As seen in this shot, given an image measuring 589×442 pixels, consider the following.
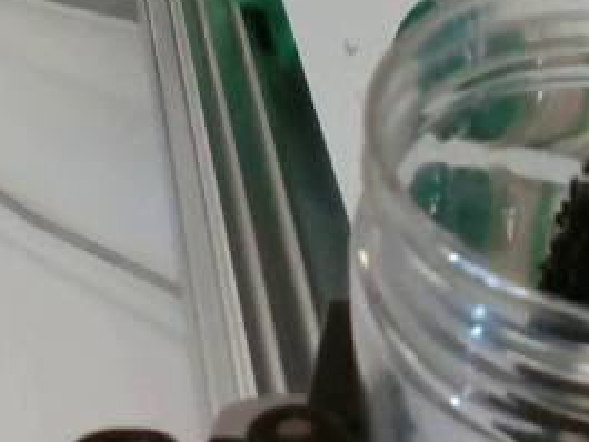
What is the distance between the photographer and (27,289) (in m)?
0.81

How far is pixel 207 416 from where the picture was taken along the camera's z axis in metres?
0.77

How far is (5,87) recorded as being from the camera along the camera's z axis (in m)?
0.93

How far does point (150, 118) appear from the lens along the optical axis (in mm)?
965

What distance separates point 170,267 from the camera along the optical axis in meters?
0.86

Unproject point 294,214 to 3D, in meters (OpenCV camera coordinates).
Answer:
(0.000, -0.004, 0.826)

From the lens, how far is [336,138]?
653mm

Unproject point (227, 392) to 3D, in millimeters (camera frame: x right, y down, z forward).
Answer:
(-36, 93, 739)

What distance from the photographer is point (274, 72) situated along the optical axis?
0.95 m

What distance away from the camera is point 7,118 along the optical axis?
2.962 feet

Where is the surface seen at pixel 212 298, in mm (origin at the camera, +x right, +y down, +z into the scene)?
(-48, 45, 786)

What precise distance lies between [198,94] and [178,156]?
4.3 centimetres

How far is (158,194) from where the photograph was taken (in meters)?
0.91
